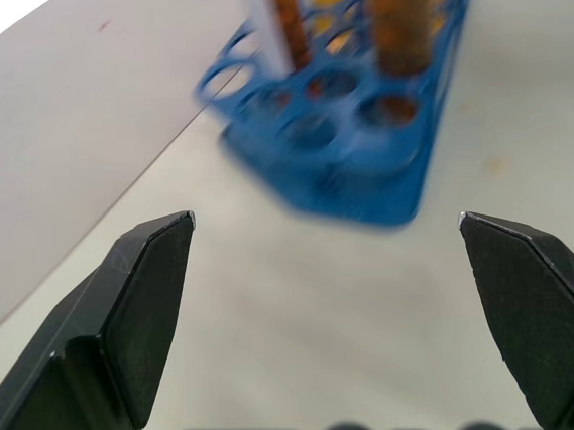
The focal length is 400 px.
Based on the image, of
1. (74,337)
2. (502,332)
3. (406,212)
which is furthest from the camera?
(406,212)

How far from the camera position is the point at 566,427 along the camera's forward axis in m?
0.066

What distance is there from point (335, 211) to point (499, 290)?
12.3 cm

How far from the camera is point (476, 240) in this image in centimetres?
9.7

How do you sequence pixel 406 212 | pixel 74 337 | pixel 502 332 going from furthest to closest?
pixel 406 212 → pixel 502 332 → pixel 74 337

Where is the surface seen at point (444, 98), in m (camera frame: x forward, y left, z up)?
(0.249, -0.101, 0.075)

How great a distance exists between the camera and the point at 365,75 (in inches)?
8.21

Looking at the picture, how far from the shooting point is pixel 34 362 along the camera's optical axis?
0.187 ft

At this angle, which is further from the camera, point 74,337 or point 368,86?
point 368,86

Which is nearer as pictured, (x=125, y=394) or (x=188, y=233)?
(x=125, y=394)

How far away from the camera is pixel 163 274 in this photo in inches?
3.24

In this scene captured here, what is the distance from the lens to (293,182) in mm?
220

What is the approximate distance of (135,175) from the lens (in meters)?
0.293

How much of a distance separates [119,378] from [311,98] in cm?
17.6

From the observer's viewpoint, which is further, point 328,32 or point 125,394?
point 328,32

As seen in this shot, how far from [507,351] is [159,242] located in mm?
76

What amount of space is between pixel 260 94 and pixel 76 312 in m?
0.185

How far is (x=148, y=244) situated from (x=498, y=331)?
76 millimetres

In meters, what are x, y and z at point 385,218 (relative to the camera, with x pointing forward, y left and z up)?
(0.195, -0.049, -0.001)

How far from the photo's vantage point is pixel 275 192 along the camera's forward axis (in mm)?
228

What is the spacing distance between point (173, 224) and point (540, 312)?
76mm

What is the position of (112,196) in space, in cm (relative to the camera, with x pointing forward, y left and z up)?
(28.4, 12.4, 1.3)

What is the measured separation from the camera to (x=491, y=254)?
0.292 ft
